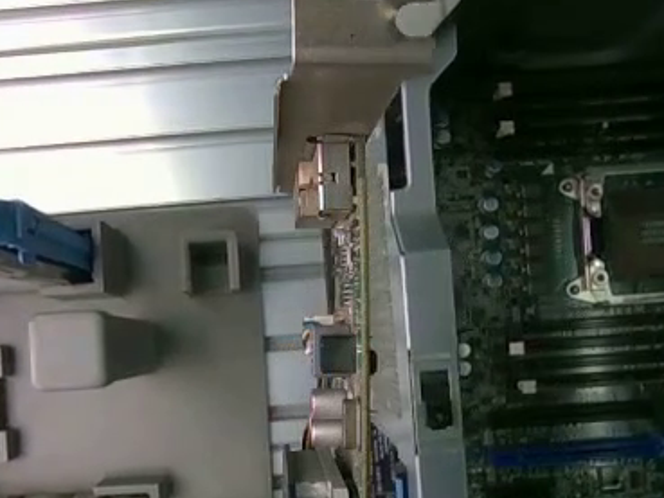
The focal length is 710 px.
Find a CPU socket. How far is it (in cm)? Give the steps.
Pixel: (654, 223)
Endpoints: (645, 163), (652, 300)
Size in pixels = √((652 - 645)² + (300 - 163)²) = 137 px
True size ≈ 7.5 cm
Distance = focal length × true size / size in pixels = 710 × 7.5 / 137 = 38.9 cm
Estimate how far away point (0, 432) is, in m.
0.388
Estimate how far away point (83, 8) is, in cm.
40.3
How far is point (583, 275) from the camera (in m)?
0.382
